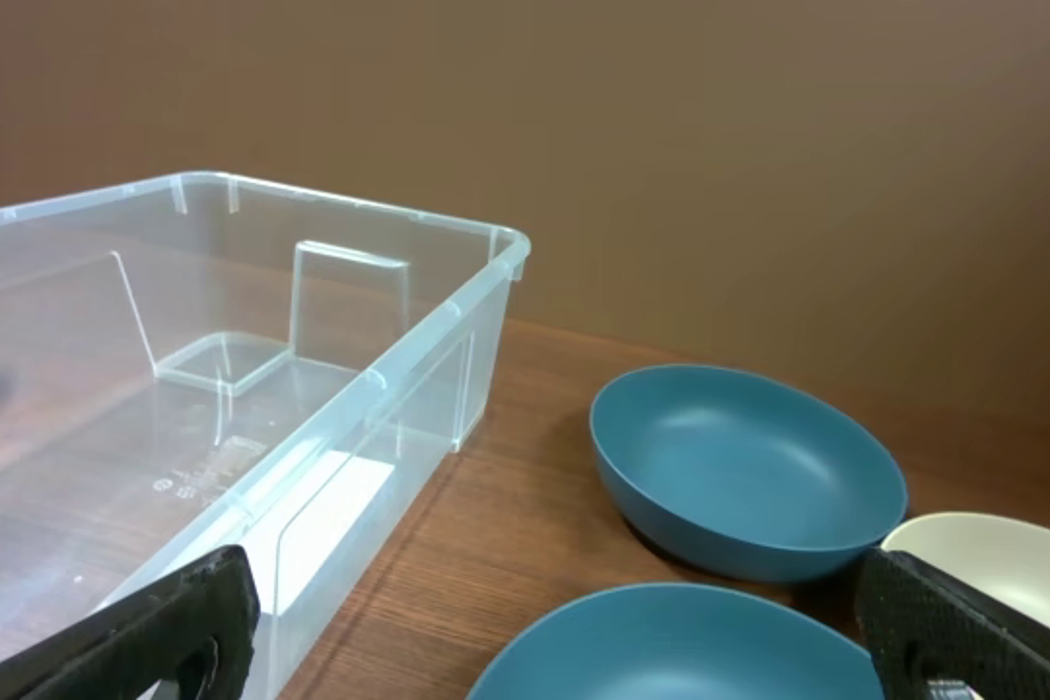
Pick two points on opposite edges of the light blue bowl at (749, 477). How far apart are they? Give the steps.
True size ≈ 18.9 cm
Opposite edges: (592, 416), (885, 533)
Size in pixels = √((885 - 592)² + (533 - 416)²) = 315 px
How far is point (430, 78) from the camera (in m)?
0.567
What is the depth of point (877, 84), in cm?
49.8
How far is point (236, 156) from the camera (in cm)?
63.9
